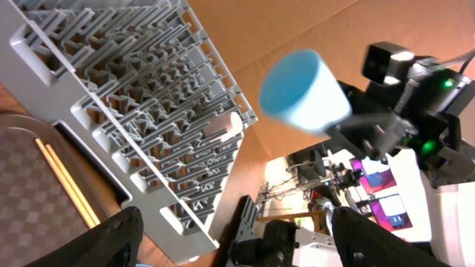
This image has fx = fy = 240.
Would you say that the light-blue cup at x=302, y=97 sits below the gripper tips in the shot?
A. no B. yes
A
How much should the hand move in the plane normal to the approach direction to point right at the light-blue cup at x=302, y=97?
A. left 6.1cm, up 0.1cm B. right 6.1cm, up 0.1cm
B
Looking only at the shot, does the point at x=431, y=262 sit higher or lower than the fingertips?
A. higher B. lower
B
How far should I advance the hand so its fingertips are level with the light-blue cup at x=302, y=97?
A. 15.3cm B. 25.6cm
A
